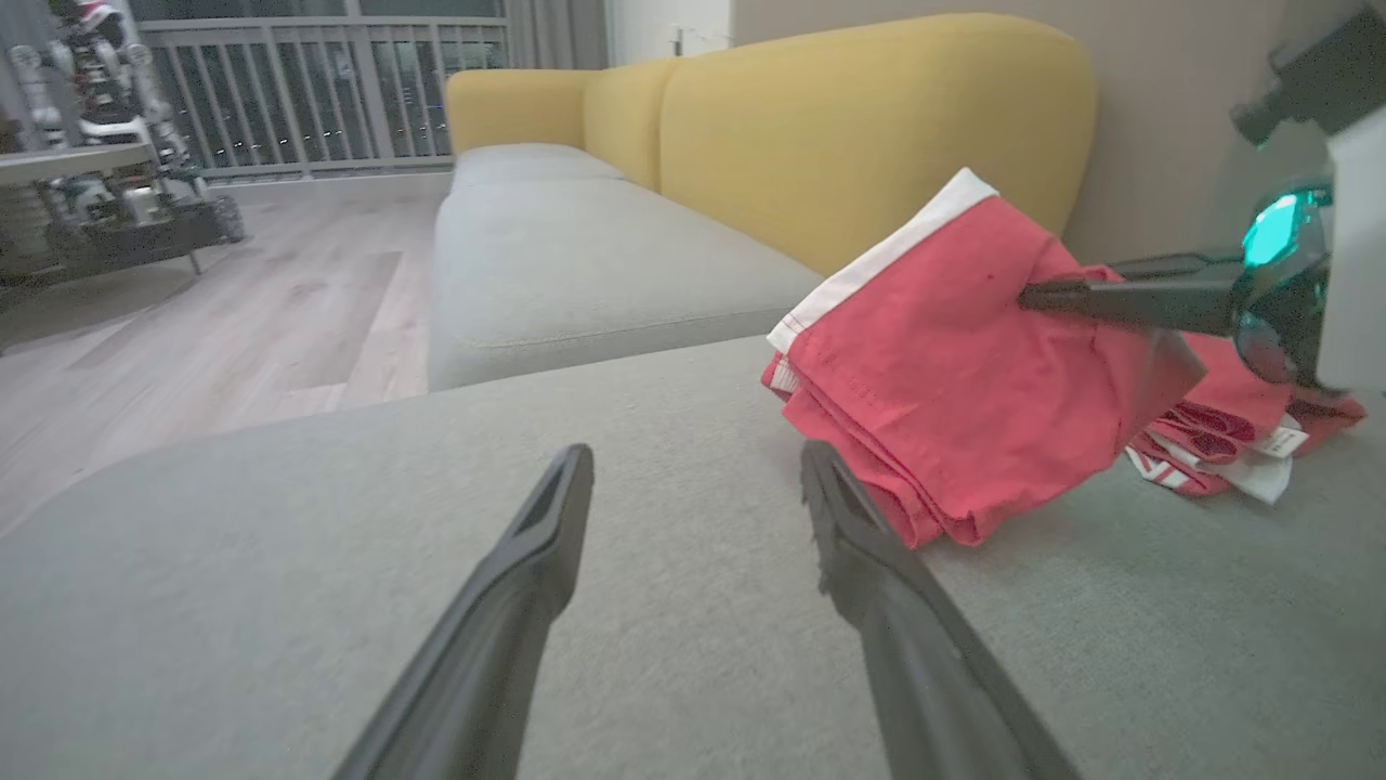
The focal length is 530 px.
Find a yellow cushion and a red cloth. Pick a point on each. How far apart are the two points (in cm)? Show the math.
Yellow cushion: at (820, 126), depth ≈ 82.3 cm
Red cloth: at (979, 399), depth ≈ 25.3 cm
Difference in the image plane ≈ 44.9 cm
Depth difference = 82.3 - 25.3 = 57.0 cm
Straight-line distance = √(difference in the image plane² + depth difference²) = √(44.9² + 57.0²) = 72.6 cm
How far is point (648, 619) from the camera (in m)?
0.22
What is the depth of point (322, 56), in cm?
307.1
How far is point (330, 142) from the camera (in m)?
3.29
